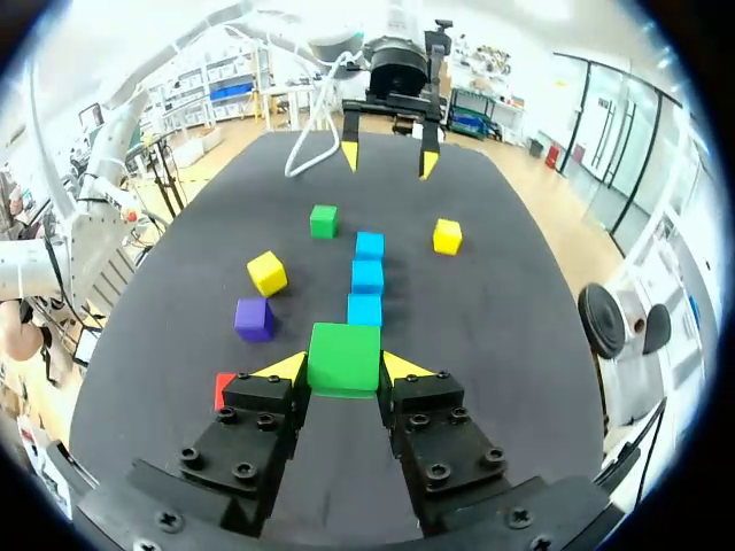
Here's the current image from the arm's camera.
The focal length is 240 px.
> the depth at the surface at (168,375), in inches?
7.0 in
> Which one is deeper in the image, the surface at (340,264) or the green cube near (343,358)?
the surface at (340,264)
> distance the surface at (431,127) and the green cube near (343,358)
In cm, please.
30.7 cm
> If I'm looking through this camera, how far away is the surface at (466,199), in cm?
40.5 cm
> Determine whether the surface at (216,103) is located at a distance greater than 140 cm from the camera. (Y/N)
Y
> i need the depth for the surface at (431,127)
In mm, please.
273 mm
